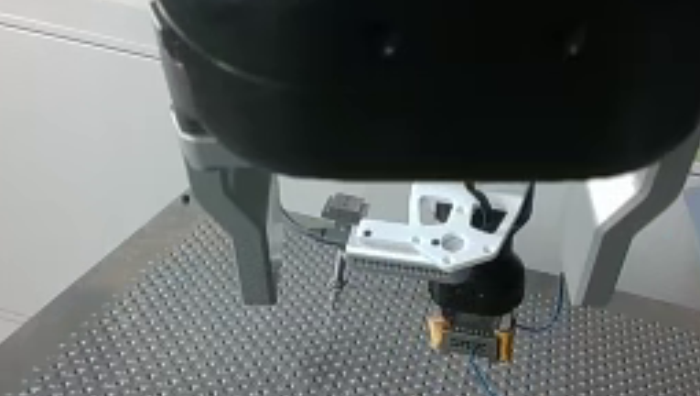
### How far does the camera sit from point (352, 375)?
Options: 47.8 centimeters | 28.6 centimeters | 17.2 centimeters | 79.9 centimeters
79.9 centimeters

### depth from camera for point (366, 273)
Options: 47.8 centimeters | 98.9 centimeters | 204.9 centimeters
98.9 centimeters

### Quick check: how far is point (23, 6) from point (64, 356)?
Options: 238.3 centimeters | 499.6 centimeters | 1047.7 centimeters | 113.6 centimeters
113.6 centimeters

